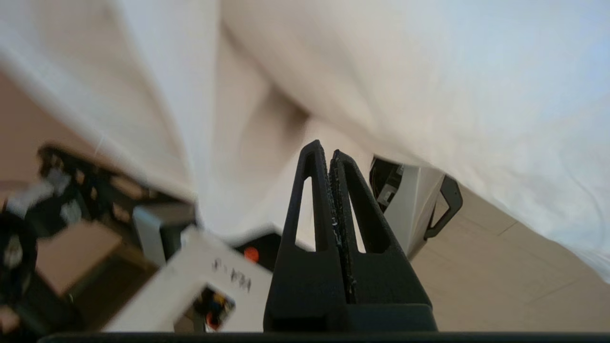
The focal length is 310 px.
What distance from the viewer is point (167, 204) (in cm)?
50.1

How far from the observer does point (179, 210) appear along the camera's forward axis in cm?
49.3

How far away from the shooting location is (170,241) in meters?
0.481

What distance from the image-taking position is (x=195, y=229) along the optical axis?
47.1 cm

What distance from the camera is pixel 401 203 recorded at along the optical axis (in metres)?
0.696

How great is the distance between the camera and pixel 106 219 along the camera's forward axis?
0.554 meters

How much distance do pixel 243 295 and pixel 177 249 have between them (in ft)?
0.501

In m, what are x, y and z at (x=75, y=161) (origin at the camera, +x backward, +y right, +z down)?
(-0.549, -0.414, -0.020)

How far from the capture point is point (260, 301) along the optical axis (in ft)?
1.331

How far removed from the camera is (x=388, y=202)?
0.741 meters

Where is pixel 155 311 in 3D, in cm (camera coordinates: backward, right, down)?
(-36.8, -18.1, 16.8)

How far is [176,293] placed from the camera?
391 mm

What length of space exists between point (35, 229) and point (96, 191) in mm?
104

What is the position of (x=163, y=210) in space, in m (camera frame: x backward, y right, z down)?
(-0.487, -0.225, 0.061)
